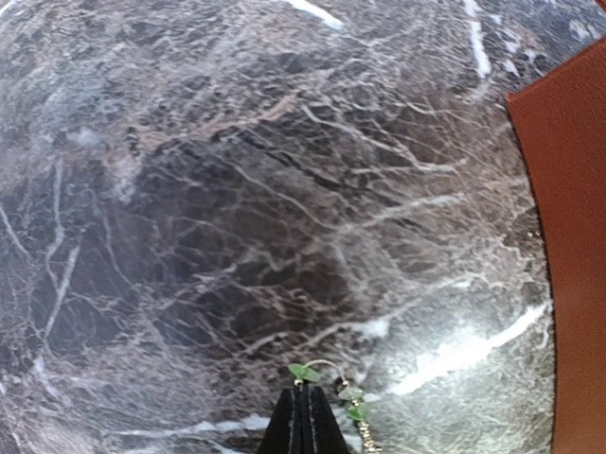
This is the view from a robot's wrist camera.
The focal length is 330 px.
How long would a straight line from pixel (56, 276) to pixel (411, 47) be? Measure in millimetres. approximately 155 millimetres
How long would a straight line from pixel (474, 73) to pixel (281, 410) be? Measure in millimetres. approximately 125 millimetres
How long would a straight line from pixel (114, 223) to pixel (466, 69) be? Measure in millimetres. approximately 135 millimetres
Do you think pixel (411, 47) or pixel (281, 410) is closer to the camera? pixel (281, 410)
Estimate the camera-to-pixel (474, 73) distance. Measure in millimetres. approximately 95 millimetres
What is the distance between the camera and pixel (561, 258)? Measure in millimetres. approximately 85 millimetres
